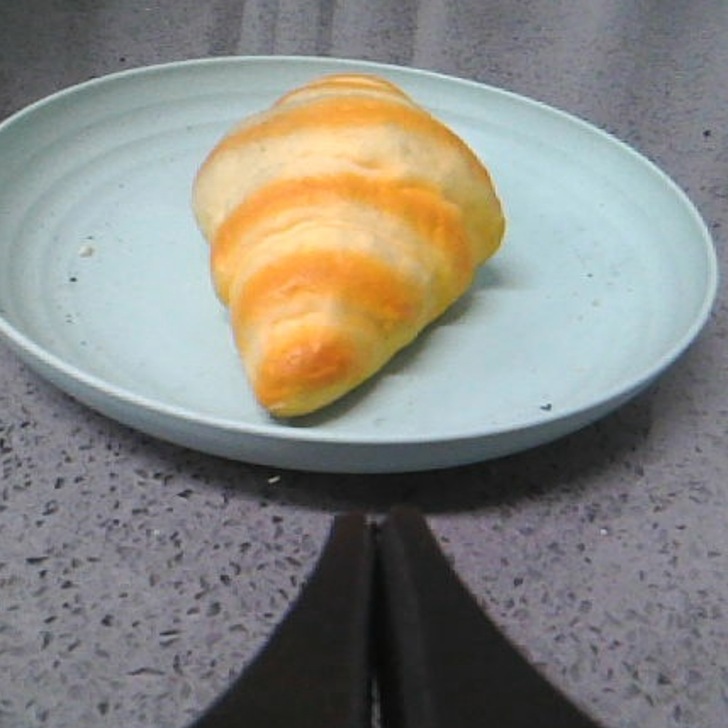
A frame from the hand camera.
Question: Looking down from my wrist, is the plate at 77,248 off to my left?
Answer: yep

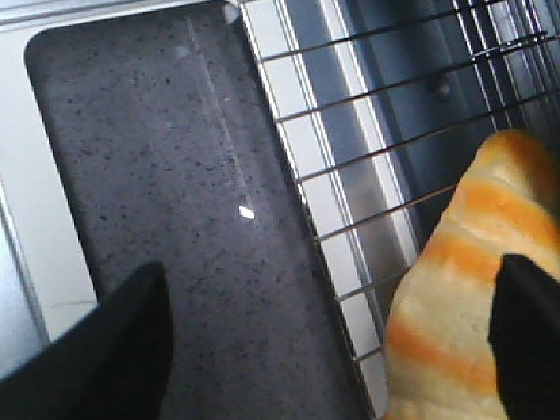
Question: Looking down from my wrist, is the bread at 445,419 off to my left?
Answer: nope

